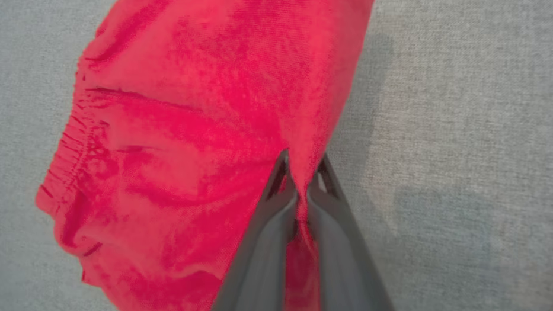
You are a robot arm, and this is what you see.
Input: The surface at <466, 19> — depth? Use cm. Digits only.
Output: 12.6
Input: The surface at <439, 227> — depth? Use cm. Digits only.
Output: 12.3
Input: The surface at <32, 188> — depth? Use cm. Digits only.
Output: 21.6
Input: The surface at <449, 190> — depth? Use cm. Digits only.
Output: 12.3
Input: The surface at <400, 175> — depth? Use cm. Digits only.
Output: 13.0
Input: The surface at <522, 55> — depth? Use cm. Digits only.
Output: 11.7
